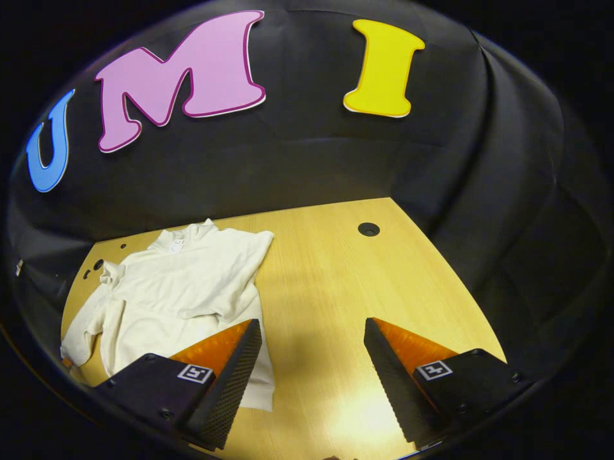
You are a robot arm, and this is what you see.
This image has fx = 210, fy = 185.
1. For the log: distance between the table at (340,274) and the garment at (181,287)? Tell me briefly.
It's about 33.0 cm.
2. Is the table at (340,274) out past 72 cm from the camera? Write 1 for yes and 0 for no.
0
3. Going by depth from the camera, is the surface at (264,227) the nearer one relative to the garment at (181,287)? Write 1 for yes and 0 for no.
0
